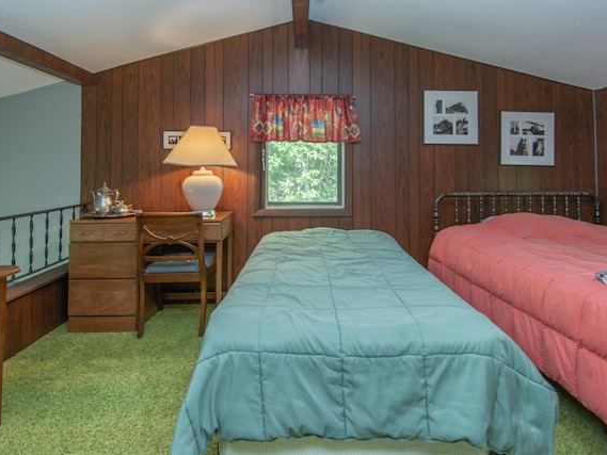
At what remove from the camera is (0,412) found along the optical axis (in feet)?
5.49

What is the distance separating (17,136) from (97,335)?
196 cm

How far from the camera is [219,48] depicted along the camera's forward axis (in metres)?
3.38

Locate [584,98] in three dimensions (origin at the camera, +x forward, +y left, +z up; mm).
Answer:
(3439, -2484, 1142)

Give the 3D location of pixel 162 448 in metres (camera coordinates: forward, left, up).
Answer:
(1.50, 0.54, -0.84)

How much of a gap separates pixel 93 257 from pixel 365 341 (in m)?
2.29

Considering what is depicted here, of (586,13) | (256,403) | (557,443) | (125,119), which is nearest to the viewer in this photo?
(256,403)

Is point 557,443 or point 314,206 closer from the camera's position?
point 557,443

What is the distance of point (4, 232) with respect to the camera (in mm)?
3549

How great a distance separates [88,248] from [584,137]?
4158 millimetres

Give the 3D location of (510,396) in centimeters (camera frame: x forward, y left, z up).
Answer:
(112, -60, -49)

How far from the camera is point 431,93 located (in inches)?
134

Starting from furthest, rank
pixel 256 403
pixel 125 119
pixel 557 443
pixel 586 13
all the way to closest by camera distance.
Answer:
pixel 125 119 > pixel 586 13 > pixel 557 443 > pixel 256 403

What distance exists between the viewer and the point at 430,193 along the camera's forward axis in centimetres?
345

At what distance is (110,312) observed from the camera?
9.04ft

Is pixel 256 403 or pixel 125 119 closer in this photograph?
pixel 256 403

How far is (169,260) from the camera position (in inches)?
105

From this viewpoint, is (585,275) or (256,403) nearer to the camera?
(256,403)

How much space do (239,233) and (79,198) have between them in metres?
1.39

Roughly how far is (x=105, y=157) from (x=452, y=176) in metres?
3.02

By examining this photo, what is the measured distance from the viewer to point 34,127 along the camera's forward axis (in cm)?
336

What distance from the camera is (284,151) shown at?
3.48m

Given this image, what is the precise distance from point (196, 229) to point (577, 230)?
2703 mm
